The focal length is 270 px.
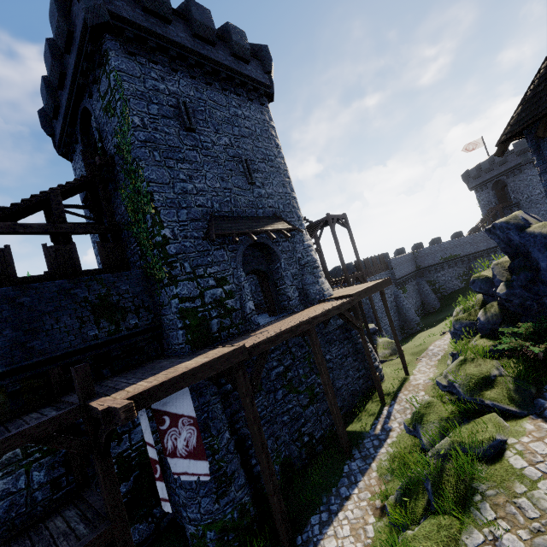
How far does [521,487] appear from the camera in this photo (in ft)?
18.1

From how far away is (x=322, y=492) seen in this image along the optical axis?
9758 mm

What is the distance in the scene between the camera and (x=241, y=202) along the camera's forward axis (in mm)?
14438

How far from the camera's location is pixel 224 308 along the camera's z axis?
12.2 m

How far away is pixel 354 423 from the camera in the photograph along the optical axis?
44.2ft

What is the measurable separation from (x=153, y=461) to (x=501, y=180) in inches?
2162

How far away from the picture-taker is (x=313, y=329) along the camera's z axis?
11.6 metres

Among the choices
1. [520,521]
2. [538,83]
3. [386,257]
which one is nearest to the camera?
[520,521]

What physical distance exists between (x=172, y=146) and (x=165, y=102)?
2.23m

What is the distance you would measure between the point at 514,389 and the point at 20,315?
15.5m

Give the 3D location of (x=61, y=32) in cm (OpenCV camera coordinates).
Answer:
(-976, -1106, 1257)

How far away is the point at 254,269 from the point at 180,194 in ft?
17.4

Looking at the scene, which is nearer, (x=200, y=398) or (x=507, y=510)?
(x=507, y=510)

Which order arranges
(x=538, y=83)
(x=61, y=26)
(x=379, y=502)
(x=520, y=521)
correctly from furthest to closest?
1. (x=61, y=26)
2. (x=538, y=83)
3. (x=379, y=502)
4. (x=520, y=521)

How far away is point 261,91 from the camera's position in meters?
17.5

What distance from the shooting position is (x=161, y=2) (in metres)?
12.7

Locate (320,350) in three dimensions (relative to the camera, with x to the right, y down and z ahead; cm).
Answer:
(201, 328, 1160)

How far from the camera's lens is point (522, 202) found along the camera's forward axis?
3850 cm

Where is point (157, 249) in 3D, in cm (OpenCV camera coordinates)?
(-475, -96, 1123)

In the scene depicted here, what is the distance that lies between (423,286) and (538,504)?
36701mm

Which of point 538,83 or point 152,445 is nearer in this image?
point 152,445

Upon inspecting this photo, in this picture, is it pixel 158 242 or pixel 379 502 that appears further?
pixel 158 242

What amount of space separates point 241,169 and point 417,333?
2653 cm
